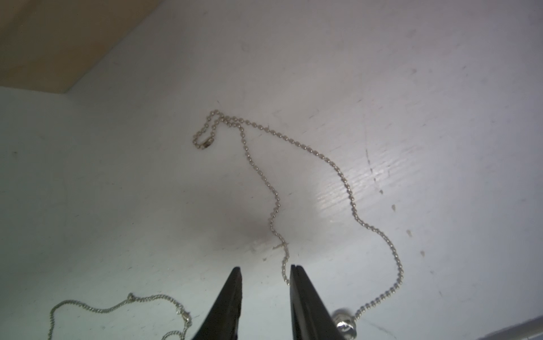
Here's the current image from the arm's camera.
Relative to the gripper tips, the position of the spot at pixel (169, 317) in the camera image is lower.
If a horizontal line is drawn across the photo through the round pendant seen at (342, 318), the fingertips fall above it.
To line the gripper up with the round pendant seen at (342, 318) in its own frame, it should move 5.0cm right and 5.3cm down.
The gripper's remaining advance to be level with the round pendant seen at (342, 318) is 0.9cm.
